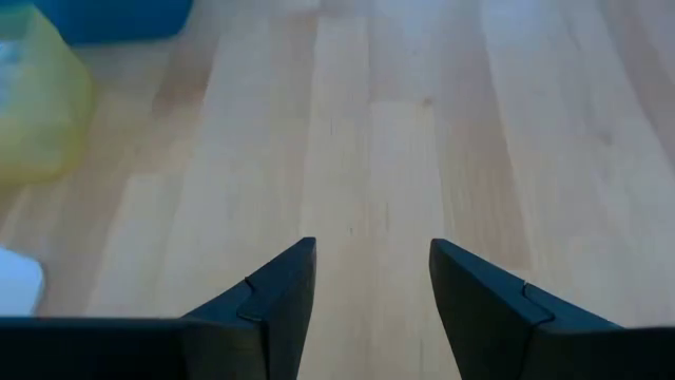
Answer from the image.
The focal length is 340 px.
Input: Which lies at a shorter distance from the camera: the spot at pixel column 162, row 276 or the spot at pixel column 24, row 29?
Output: spot at pixel column 162, row 276
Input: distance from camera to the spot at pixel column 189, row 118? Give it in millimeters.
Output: 283
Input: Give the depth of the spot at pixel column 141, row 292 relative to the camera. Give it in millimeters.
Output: 222
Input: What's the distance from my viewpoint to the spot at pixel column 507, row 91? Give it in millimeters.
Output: 253
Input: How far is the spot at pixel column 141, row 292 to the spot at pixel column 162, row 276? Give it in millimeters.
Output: 16
